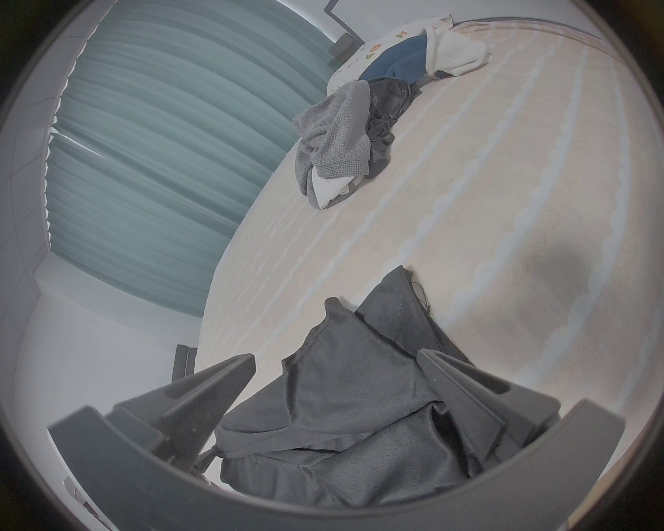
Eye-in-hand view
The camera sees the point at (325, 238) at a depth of 29.6 centimetres.
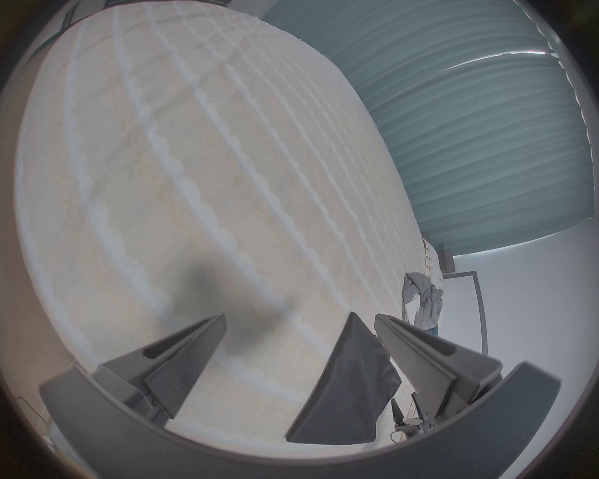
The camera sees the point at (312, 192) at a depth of 24.5 centimetres.
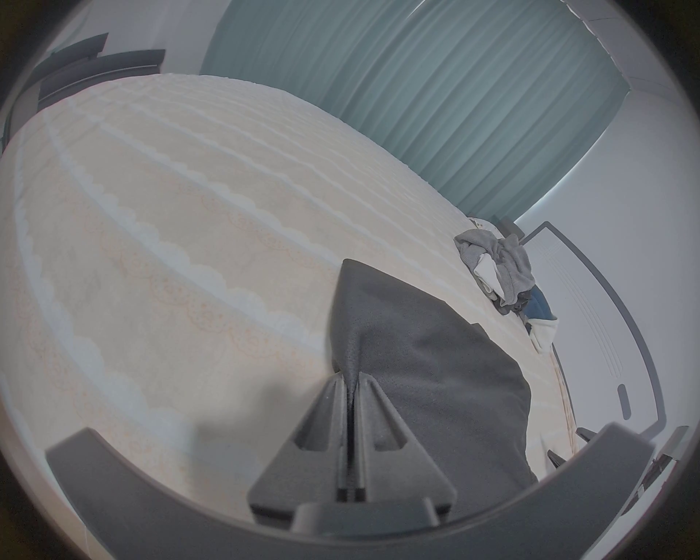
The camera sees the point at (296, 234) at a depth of 15.9 centimetres.
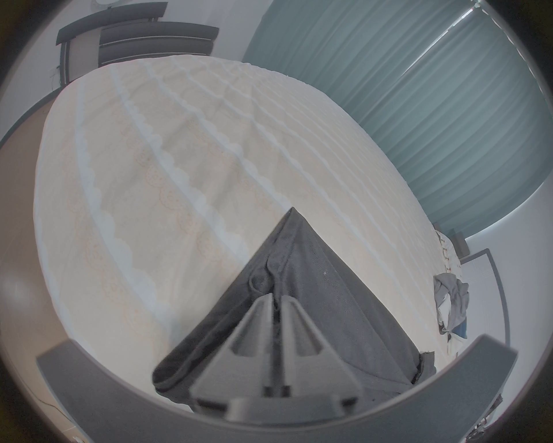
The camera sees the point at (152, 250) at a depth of 8.9 centimetres.
